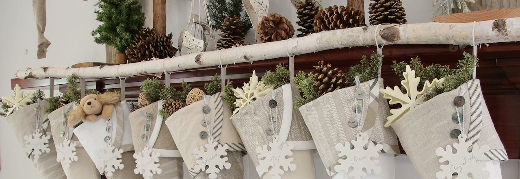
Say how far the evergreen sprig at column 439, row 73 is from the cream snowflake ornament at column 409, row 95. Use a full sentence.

A string stretched from the evergreen sprig at column 439, row 73 to the cream snowflake ornament at column 409, row 95 would measure 7.2 centimeters.

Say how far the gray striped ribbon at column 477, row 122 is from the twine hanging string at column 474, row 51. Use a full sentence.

A string stretched from the gray striped ribbon at column 477, row 122 to the twine hanging string at column 474, row 51 would measure 13.3 centimeters.

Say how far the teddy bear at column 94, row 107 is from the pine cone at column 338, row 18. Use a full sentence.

A string stretched from the teddy bear at column 94, row 107 to the pine cone at column 338, row 18 would measure 77.2 centimeters.

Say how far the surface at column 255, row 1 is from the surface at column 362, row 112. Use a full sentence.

A string stretched from the surface at column 255, row 1 to the surface at column 362, row 112 would measure 48.7 centimeters.

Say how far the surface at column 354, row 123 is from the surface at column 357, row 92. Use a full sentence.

A string stretched from the surface at column 354, row 123 to the surface at column 357, row 92 would measure 6.3 centimeters.

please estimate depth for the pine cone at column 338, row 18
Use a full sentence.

The camera sees the pine cone at column 338, row 18 at a depth of 114.2 centimeters.

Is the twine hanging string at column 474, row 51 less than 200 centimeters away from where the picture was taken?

yes

